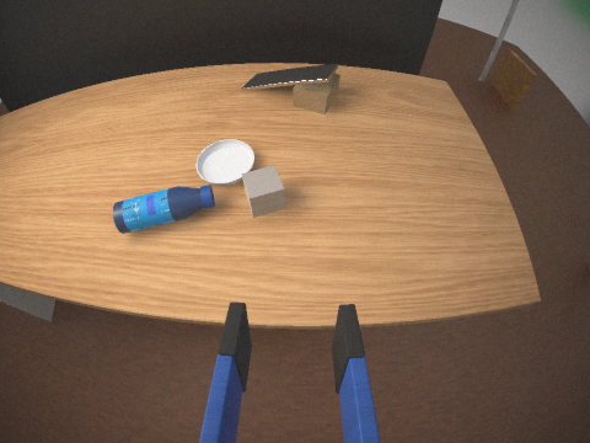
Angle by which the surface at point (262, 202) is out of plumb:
1 deg
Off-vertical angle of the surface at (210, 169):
90 deg
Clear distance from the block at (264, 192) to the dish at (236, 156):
1.8 cm
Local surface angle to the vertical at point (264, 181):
90 deg
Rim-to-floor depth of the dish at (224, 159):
1.2 cm
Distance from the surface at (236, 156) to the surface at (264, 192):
11.8 cm
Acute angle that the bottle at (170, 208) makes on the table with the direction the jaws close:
16 deg
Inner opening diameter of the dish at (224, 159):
8.5 cm
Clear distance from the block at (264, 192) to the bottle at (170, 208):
4.4 cm
